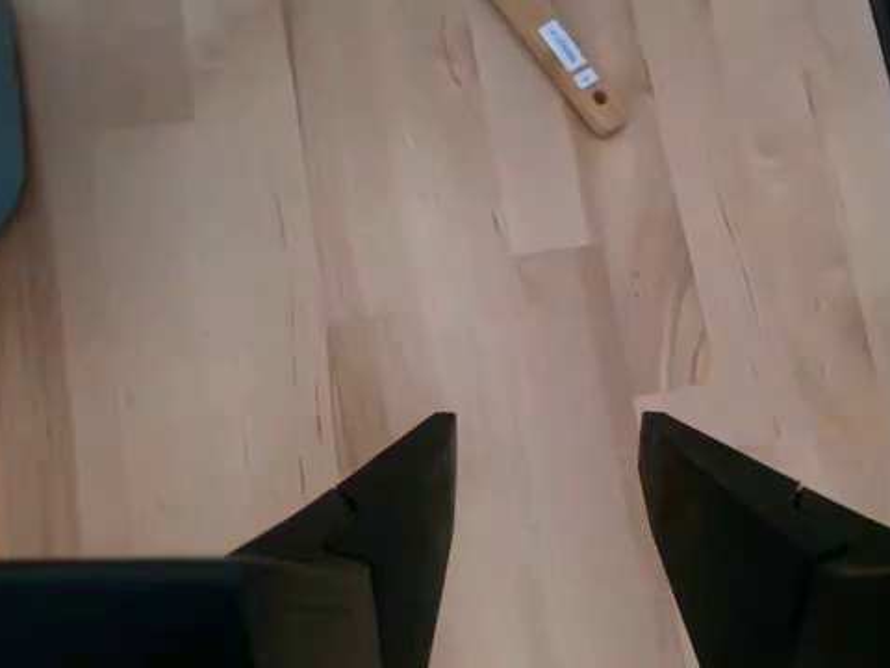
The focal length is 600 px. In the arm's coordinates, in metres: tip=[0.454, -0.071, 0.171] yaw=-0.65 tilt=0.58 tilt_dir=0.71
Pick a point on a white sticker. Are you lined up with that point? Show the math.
White sticker: at (555, 36)
Going straight down, the gripper lands at: (469, 461)
Gap right in the image ≈ 0.040 m
Gap up in the image ≈ 0.210 m
Image right, in the arm's axes = (cos(yaw), sin(yaw)) = (cos(-0.65), sin(-0.65)) = (0.796, -0.605)
Image up, in the arm's axes = (-sin(yaw), cos(yaw)) = (0.605, 0.796)
Move = gap right · image right + gap up · image up = 0.040 · (0.796, -0.605) + 0.210 · (0.605, 0.796) = (0.159, 0.143) m
Target = tip + move = (0.454, -0.071) + (0.159, 0.143) = (0.613, 0.072) m
Distance to move = √(0.159² + 0.143²) = 0.214 m
Lined up (within 0.02 m)? 0.214 ≥ 0.02, so no
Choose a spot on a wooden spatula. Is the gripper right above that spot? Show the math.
Wooden spatula: at (605, 112)
Going straight down, the gripper lands at: (469, 461)
Gap right in the image ≈ 0.067 m
Gap up in the image ≈ 0.174 m
Image right, in the arm's axes = (cos(yaw), sin(yaw)) = (cos(-0.65), sin(-0.65)) = (0.796, -0.605)
Image up, in the arm's axes = (-sin(yaw), cos(yaw)) = (0.605, 0.796)
Move = gap right · image right + gap up · image up = 0.067 · (0.796, -0.605) + 0.174 · (0.605, 0.796) = (0.159, 0.098) m
Target = tip + move = (0.454, -0.071) + (0.159, 0.098) = (0.613, 0.027) m
Distance to move = √(0.159² + 0.098²) = 0.187 m
Lined up (within 0.02 m)? 0.187 ≥ 0.02, so no
